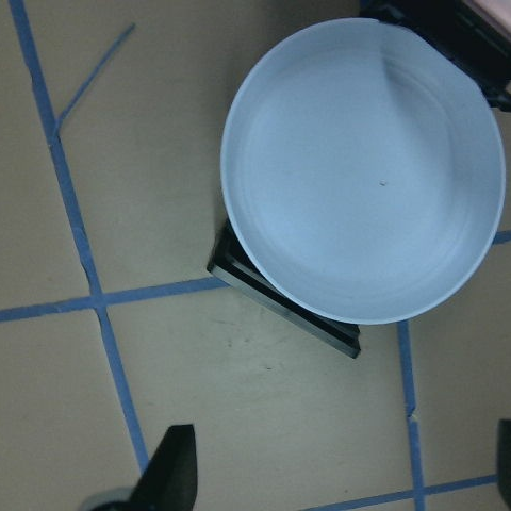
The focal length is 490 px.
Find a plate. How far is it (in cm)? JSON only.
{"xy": [363, 160], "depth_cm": 35.5}
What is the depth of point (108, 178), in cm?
36.7
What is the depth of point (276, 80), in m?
0.320
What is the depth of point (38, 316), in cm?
39.0
